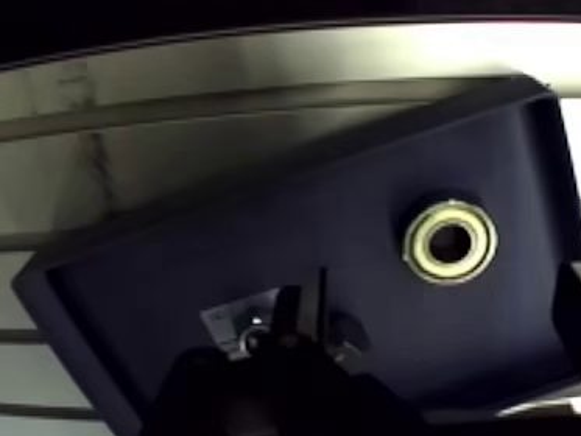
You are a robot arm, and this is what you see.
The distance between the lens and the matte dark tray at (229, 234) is 0.228 meters.
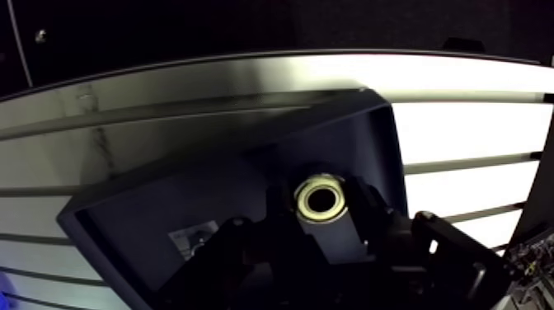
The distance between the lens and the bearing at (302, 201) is 0.176 meters.
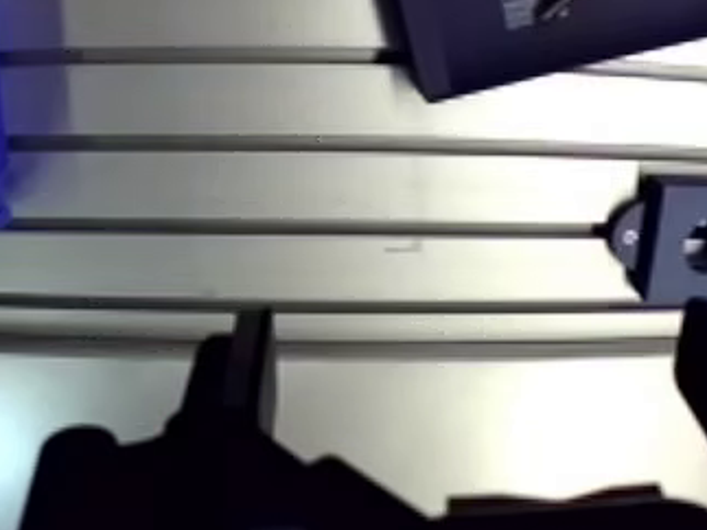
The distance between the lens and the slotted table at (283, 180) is 0.474 meters.
